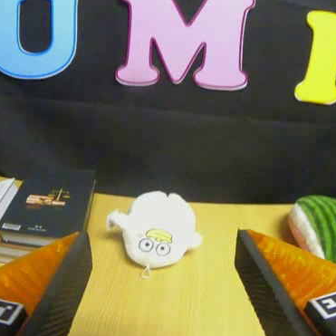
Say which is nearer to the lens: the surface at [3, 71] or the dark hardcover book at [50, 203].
dark hardcover book at [50, 203]
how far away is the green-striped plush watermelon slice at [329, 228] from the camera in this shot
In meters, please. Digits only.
0.520
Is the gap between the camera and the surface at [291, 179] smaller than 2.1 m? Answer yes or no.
Yes
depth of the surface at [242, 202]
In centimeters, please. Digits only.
96.7
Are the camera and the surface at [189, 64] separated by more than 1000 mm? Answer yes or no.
No
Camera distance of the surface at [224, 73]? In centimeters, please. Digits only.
75.0
